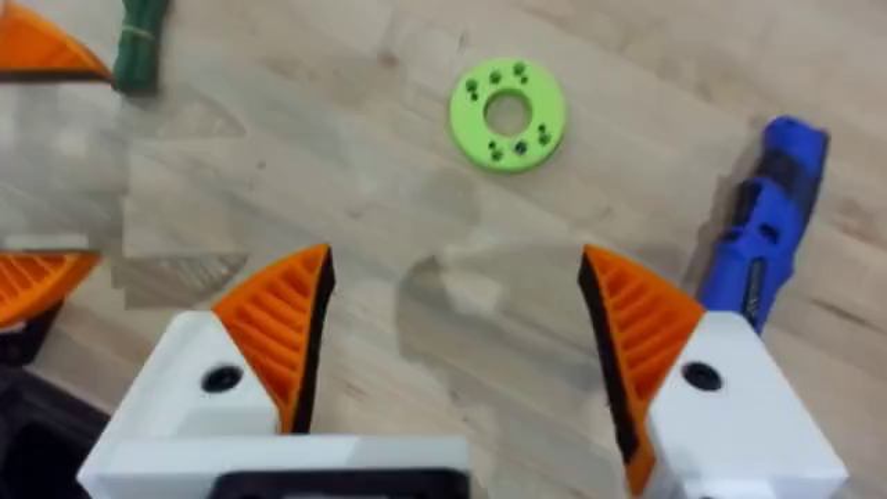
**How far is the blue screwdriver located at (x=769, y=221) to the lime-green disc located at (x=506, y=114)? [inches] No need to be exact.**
8 inches

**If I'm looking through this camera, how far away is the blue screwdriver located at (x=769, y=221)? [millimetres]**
365 millimetres

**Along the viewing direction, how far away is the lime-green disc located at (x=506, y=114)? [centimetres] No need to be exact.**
40 centimetres

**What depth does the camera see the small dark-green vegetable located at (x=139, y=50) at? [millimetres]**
398 millimetres

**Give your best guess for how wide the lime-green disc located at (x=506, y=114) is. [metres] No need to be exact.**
0.09 metres

